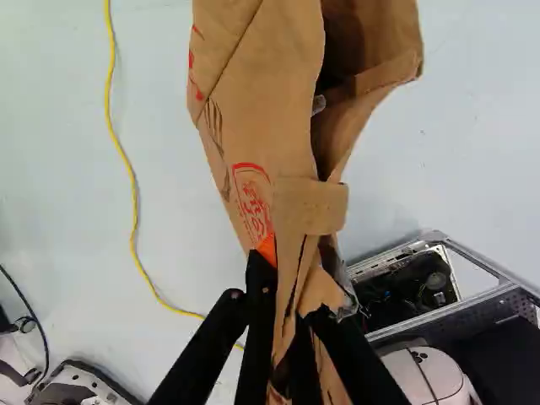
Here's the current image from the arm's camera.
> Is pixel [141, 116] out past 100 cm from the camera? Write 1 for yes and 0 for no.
0
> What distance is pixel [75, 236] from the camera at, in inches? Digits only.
29.7
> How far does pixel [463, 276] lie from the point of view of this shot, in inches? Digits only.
27.3
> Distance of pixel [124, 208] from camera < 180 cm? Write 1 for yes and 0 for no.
1
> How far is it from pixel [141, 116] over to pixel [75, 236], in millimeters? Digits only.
542
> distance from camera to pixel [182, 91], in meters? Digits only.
0.596
